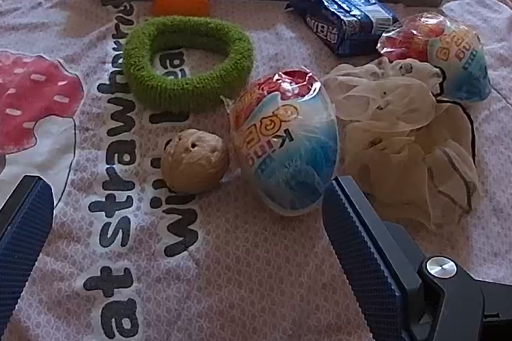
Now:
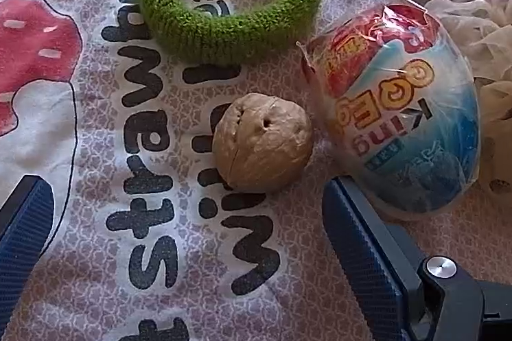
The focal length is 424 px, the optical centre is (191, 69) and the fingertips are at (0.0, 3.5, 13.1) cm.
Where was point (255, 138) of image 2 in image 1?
[184, 155]
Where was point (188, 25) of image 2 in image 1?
[151, 84]
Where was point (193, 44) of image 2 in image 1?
[154, 97]
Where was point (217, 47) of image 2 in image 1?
[170, 99]
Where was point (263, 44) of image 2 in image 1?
[202, 98]
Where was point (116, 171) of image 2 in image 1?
[98, 175]
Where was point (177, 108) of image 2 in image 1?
[143, 139]
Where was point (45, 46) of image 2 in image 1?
[58, 94]
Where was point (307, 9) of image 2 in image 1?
[235, 75]
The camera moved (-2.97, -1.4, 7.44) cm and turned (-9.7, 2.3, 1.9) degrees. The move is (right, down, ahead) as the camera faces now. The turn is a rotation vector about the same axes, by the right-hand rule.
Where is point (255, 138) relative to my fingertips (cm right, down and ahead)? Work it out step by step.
In image 1: (184, 155)
Lens distortion: small
With the camera's turn undone = (184, 155) rotated by (9.7, -2.3, -1.9) degrees = (169, 83)
Parallax in x = 169 - 255 = -86 px
Pixels from centre = 169 - 191 = -22 px
Depth = (focal length · move right - pixels from centre · move ahead) / parallax = (424 · (-2.97) - (-22) · 7.44) / (-86) = (-1259.28 - (-163.68)) / (-86) = -1095.6 / (-86) = 12.7 cm
Right of the camera = (x - centre x) · depth / focal length = (255 - 191) · 12.7 / 424 = 1.9 cm
Down from the camera = (y - centre y) · depth / focal length = (138 - 69) · 12.7 / 424 = 2.1 cm
Offset = (right, down, depth) - fingertips = (1.9, 2.1, 12.7) - (0.0, 3.5, 13.1) = (1.9, -1.4, -0.4) cm
Would the fingertips close on that exact spot? maybe
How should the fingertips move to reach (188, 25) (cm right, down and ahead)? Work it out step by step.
In image 1: (151, 84)
Lens distortion: small
With the camera's turn undone = (151, 84) rotated by (9.7, -2.3, -1.9) degrees = (133, 13)
Parallax in x = 133 - 188 = -55 px
Pixels from centre = 133 - 191 = -58 px
Depth = (focal length · move right - pixels from centre · move ahead) / parallax = (424 · (-2.97) - (-58) · 7.44) / (-55) = (-1259.28 - (-431.52)) / (-55) = -827.76 / (-55) = 15.1 cm
Right of the camera = (x - centre x) · depth / focal length = (188 - 191) · 15.1 / 424 = -0.1 cm
Down from the camera = (y - centre y) · depth / focal length = (25 - 69) · 15.1 / 424 = -1.6 cm
Offset = (right, down, depth) - fingertips = (-0.1, -1.6, 15.1) - (0.0, 3.5, 13.1) = (-0.1, -5.1, 2.0) cm
Would the fingertips close on that exact spot? no
